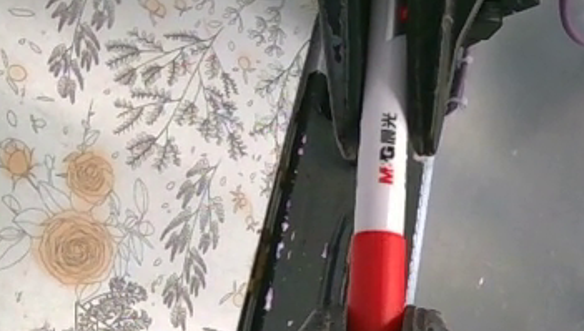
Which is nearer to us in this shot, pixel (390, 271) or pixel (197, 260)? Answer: pixel (390, 271)
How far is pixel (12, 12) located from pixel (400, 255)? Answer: 0.337 metres
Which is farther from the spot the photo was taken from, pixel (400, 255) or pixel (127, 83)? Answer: pixel (127, 83)
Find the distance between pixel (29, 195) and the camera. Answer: 0.394 metres
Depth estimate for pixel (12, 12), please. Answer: 0.414 metres
